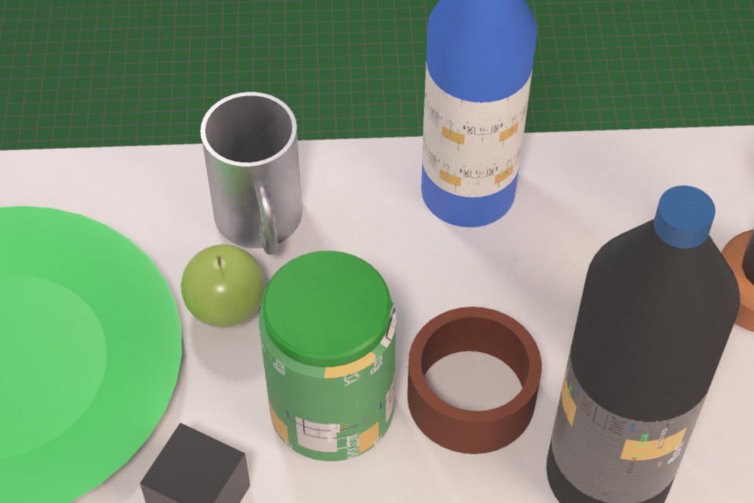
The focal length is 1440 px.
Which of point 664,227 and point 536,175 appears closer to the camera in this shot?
point 664,227

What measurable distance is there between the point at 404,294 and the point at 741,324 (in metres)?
0.254

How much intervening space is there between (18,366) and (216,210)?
189mm

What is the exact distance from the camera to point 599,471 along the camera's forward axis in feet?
3.044

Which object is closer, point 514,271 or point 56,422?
point 56,422

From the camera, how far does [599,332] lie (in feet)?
2.683

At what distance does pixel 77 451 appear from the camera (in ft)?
3.320

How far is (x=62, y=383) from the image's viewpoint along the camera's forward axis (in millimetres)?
1051

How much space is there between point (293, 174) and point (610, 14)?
1151 mm

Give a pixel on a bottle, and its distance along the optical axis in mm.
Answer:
(642,356), 805 mm

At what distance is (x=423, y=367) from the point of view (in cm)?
104.4

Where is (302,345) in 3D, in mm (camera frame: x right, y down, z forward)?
(-47, 59, 906)

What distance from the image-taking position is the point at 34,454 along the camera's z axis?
101.6cm

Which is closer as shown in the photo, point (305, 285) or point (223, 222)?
point (305, 285)

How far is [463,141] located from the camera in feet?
3.445

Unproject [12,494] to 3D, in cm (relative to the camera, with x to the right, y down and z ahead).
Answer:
(-25.1, 16.7, 99.0)

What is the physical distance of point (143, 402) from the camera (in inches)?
40.58

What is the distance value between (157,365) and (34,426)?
0.096 m
